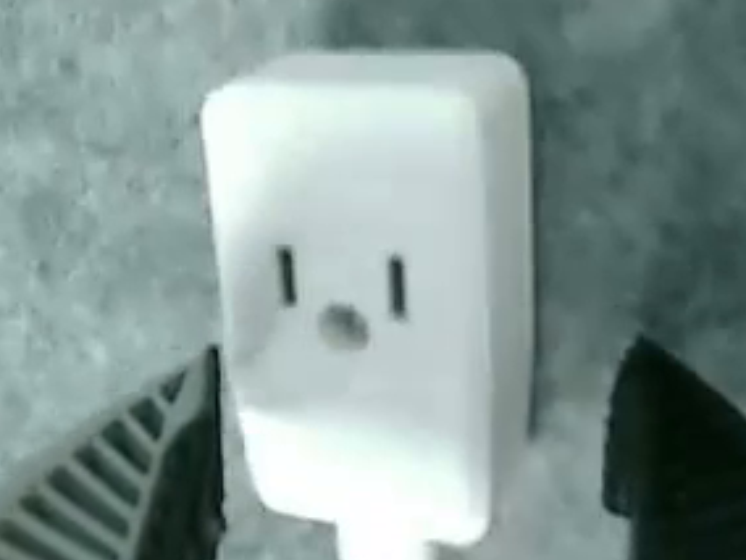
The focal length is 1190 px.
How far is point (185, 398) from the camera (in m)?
0.119
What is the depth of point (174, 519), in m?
0.106
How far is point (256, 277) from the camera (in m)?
0.138
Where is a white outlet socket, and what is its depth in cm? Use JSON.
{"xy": [366, 232], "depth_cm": 13.3}
